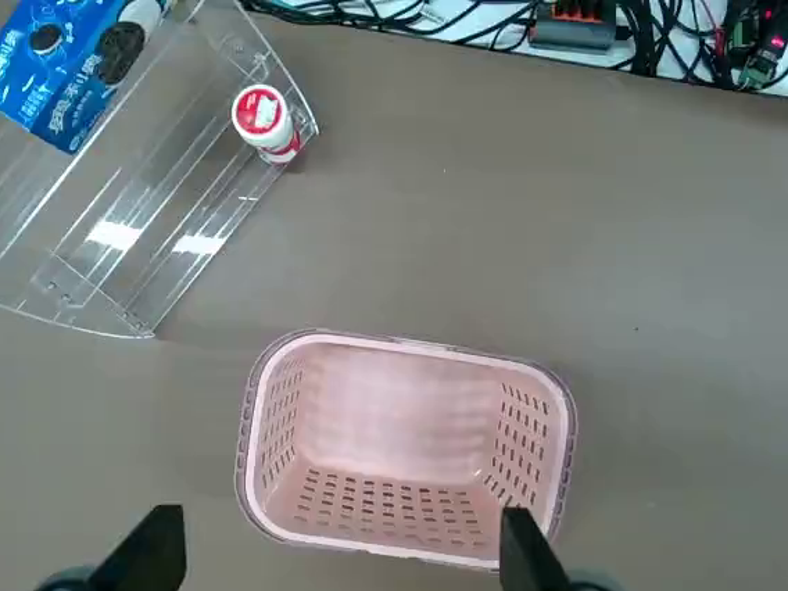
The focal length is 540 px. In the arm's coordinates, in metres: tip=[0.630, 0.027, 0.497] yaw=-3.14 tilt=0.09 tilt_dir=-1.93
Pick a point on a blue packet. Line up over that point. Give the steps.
Blue packet: at (58, 76)
Where the gripper would land: (361, 365)
Offset right in the picture ≈ -0.212 m
Offset up in the picture ≈ 0.229 m
Picture right, in the arm's axes = (cos(yaw), sin(yaw)) = (cos(-3.14), sin(-3.14)) = (-1.000, -0.002)
Picture up, in the arm's axes = (-sin(yaw), cos(yaw)) = (0.002, -1.000)
Move = offset right × picture right + offset up × picture up = -0.212 × (-1.000, -0.002) + 0.229 × (0.002, -1.000) = (0.212, -0.229) m
Goal = tip + move = (0.630, 0.027) + (0.212, -0.229) = (0.842, -0.202) m
Length of the move = √(0.212² + (-0.229)²) = 0.312 m
Already lined up (within 0.02 m)? 0.312 ≥ 0.02, so no
